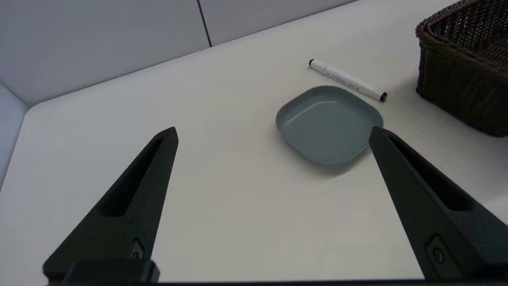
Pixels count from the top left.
the dish at (329, 123) real width (m): 0.136
greater camera distance (the basket at (464, 67), the marker at (347, 80)): marker
the dish at (329, 123) camera depth (m): 0.386
